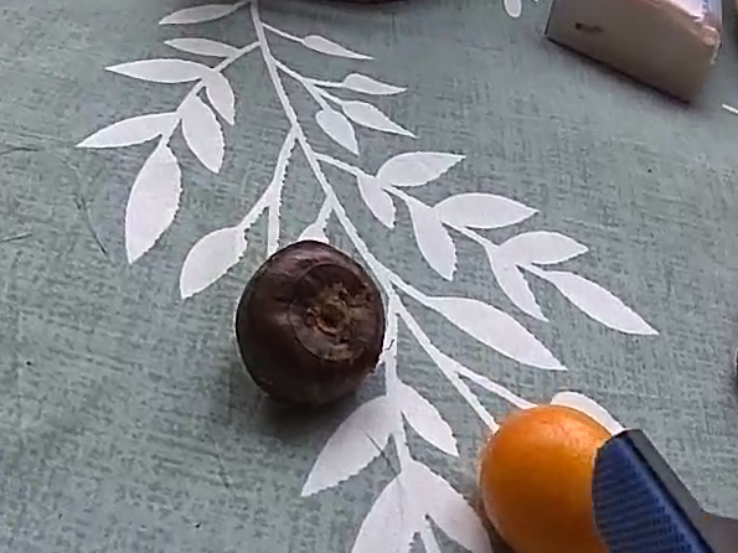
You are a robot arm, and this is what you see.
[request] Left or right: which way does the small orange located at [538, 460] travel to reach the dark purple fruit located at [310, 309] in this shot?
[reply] left
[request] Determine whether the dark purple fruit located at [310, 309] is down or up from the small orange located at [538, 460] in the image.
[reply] up
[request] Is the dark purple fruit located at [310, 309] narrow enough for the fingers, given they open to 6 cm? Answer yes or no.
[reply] yes
